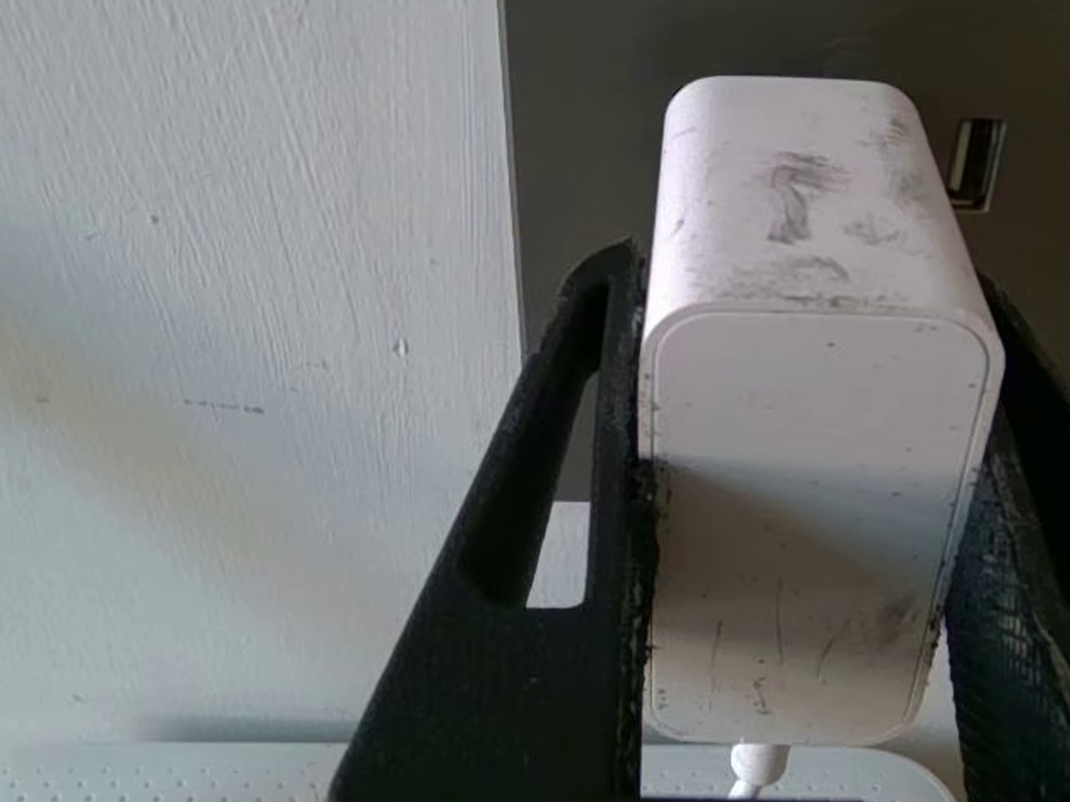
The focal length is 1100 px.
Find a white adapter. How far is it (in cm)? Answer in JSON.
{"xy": [823, 359], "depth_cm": 9.3}
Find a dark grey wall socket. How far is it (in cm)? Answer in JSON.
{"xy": [1040, 39], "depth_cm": 13.8}
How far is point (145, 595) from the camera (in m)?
0.21
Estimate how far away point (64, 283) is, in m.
0.17
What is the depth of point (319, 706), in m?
0.22
